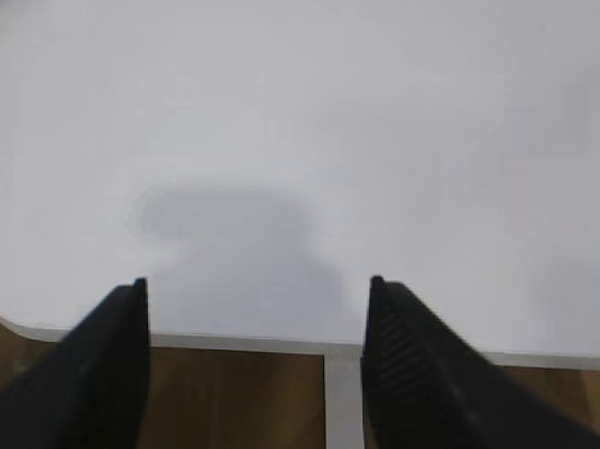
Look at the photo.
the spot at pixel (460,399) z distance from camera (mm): 81
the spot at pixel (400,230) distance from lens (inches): 15
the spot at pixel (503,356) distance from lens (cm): 34
